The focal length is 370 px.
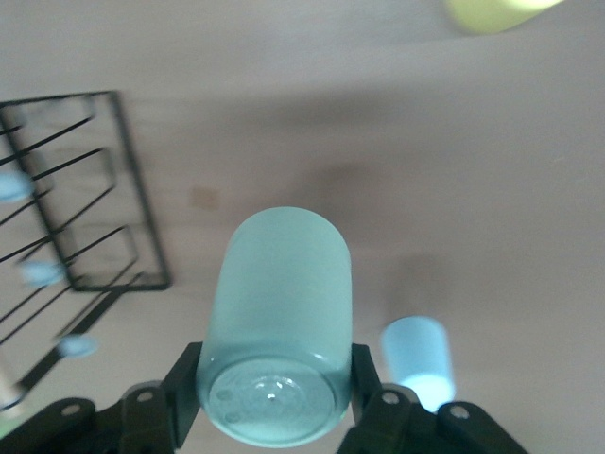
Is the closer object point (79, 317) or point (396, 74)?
point (396, 74)

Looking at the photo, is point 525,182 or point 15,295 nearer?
point 525,182

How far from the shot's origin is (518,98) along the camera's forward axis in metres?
0.321

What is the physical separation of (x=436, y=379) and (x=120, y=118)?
1.336 ft

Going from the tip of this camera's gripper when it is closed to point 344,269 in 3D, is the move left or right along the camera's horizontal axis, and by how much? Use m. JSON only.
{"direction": "right", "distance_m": 0.029}

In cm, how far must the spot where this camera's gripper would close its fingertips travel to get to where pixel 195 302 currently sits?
31.8

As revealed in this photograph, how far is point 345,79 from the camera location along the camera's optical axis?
0.328 metres

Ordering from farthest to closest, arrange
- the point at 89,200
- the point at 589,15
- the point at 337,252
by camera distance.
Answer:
the point at 89,200
the point at 589,15
the point at 337,252

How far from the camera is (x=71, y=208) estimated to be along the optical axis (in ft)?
1.351

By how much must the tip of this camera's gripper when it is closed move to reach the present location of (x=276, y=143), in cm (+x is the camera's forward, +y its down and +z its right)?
(19.5, -14.3, -1.7)

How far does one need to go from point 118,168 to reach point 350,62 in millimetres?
260

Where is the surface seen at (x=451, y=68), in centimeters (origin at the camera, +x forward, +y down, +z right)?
(31.6, -13.9, 12.7)

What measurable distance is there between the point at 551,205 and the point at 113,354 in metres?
0.569

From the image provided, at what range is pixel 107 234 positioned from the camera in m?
0.422

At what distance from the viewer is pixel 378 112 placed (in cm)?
33.7

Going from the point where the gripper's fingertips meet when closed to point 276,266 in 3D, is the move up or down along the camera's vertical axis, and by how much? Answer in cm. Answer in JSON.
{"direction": "up", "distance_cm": 4.4}

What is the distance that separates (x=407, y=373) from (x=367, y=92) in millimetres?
279

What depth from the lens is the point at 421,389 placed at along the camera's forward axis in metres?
0.367

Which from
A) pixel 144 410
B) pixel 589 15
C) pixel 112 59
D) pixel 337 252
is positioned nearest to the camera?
pixel 144 410

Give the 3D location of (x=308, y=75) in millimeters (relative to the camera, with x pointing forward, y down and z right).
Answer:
(329, -138, 3)

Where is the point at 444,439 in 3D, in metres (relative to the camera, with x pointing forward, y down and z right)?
(0.100, 0.058, 0.039)

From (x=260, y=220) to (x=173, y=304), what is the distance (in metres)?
0.327

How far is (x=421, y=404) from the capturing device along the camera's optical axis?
0.118m

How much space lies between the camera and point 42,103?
0.362 meters

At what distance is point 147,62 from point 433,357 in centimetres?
40.5

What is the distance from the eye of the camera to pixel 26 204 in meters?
0.413
